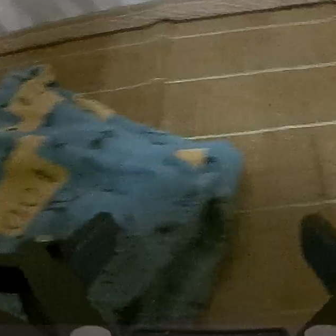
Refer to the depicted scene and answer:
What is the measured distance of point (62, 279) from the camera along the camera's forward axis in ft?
0.265

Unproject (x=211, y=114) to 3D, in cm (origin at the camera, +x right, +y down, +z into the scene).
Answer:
(3.1, -3.7, 27.5)

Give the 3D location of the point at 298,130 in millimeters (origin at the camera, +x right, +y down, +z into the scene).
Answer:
(84, -23, 248)

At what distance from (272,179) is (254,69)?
109 millimetres

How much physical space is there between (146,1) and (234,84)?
0.201 metres

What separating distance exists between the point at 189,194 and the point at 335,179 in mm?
86

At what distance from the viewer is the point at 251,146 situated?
0.818ft

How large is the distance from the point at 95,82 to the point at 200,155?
0.148 metres

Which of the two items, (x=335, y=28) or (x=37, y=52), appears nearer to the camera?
(x=335, y=28)

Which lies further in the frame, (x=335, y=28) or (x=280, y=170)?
(x=335, y=28)

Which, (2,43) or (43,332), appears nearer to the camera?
(43,332)

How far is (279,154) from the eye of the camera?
0.786 ft

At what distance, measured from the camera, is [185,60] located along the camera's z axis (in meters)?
0.325

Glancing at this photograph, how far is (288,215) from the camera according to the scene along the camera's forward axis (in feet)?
0.692

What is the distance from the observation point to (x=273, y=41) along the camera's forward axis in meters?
0.315

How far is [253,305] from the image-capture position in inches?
7.24

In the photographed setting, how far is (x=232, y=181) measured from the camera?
0.224 metres
